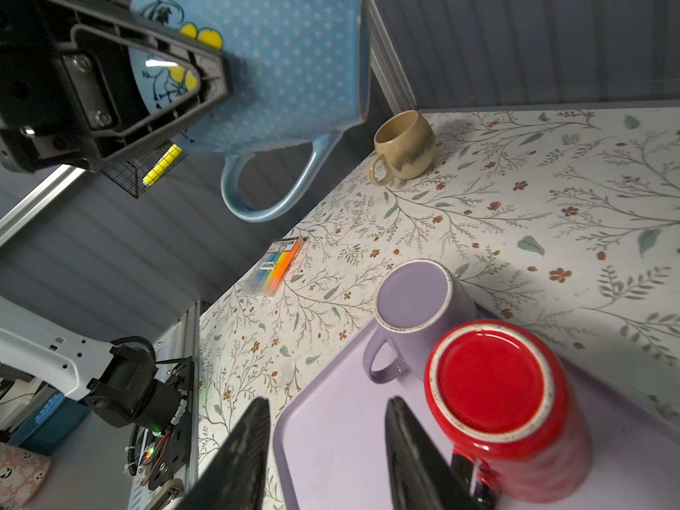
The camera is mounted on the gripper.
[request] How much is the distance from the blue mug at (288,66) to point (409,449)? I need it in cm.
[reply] Close to 13.7 cm.
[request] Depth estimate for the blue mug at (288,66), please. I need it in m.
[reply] Somewhere near 0.122 m.
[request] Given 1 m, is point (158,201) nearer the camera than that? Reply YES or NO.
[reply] YES.
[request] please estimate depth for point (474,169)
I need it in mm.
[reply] I'd say 455 mm.
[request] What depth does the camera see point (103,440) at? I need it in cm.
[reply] About 56.0 cm from the camera.
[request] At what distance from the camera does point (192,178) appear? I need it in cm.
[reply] 63.1 cm, roughly.
